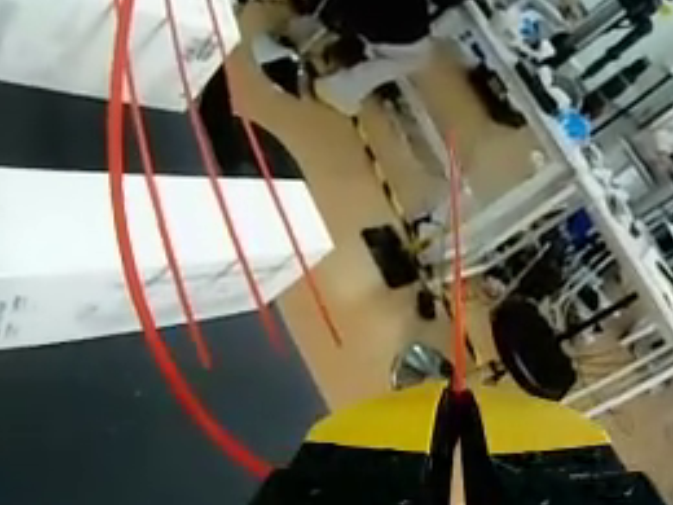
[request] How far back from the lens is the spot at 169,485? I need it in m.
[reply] Maybe 0.342m.
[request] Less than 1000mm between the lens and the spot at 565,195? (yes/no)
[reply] no
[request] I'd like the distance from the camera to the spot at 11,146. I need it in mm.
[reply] Roughly 376mm from the viewpoint.
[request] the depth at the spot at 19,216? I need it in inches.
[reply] Close to 9.9in.
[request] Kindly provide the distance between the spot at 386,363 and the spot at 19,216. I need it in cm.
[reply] About 155.5cm apart.
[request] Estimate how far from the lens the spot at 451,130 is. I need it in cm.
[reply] Looks like 305.4cm.
